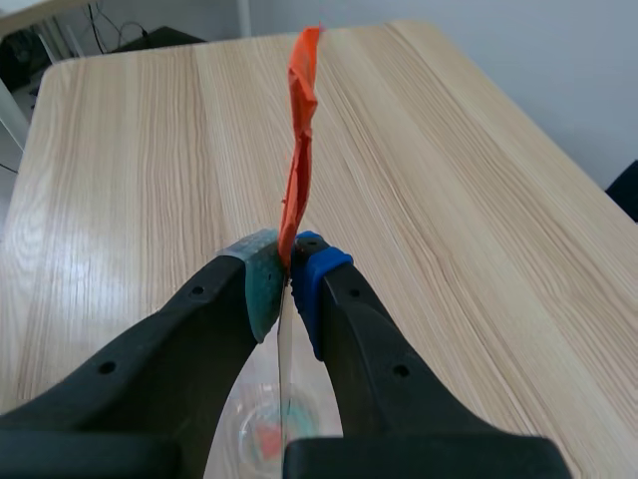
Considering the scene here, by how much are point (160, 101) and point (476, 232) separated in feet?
1.379

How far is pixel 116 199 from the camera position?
40.1 centimetres

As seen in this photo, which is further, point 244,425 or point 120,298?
point 120,298

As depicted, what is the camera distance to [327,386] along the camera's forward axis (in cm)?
29.4

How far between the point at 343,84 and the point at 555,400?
1.464 ft

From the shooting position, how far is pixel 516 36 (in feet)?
2.526

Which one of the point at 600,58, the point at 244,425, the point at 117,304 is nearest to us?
the point at 244,425

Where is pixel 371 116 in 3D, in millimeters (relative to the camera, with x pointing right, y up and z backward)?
(59, 155, -499)

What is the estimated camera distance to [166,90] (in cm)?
52.1

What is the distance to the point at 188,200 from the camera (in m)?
0.403

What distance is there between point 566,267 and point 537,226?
0.052m

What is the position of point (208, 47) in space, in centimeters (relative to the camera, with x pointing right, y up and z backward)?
(-17.9, 29.2, -59.5)

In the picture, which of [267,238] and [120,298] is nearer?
[267,238]

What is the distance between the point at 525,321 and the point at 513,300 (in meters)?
0.021

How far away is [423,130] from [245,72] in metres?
0.265

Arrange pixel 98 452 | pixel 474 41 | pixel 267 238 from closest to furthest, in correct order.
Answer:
1. pixel 98 452
2. pixel 267 238
3. pixel 474 41

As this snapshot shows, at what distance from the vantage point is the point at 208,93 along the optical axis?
1.702 feet

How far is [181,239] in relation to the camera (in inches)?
14.64

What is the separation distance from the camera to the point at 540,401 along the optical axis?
0.291 m

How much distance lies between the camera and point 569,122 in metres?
0.784

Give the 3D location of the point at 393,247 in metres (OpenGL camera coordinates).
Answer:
(0.065, -0.010, -0.375)

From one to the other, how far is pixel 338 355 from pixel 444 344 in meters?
0.257

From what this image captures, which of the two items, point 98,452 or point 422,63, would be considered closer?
point 98,452
